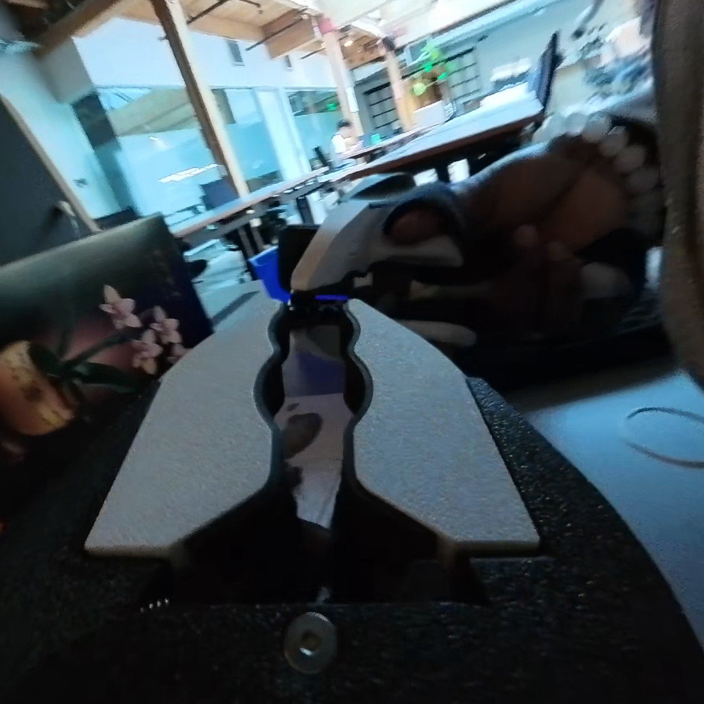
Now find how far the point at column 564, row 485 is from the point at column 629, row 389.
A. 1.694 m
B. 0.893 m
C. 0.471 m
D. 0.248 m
D. 0.248 m
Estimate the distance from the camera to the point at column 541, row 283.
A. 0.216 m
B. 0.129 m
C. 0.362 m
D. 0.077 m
A. 0.216 m
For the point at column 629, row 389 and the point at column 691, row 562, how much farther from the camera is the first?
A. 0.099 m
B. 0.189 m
A. 0.099 m
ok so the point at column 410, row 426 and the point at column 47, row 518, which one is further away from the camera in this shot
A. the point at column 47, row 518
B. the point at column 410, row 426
B. the point at column 410, row 426
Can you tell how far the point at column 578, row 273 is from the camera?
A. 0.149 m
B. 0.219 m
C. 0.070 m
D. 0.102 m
B. 0.219 m
